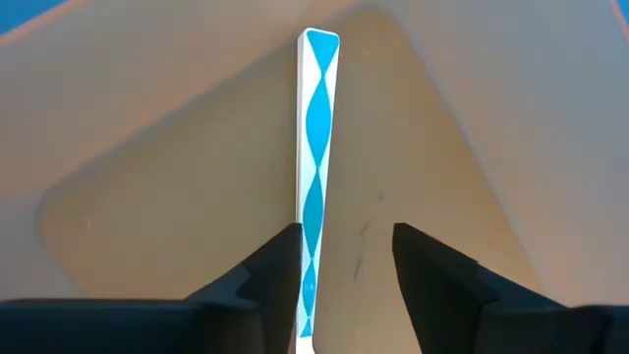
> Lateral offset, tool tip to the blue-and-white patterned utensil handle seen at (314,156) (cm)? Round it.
1 cm to the left
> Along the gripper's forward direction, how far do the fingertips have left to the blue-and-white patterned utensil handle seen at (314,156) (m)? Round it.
~0.03 m
